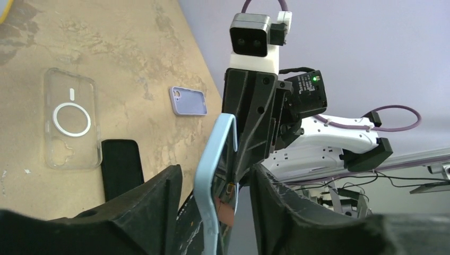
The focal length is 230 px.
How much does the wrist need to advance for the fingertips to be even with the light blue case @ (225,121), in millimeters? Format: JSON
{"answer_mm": 38}
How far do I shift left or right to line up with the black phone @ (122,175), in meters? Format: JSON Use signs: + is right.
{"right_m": -0.178}
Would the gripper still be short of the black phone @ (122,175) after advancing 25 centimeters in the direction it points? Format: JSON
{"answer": false}
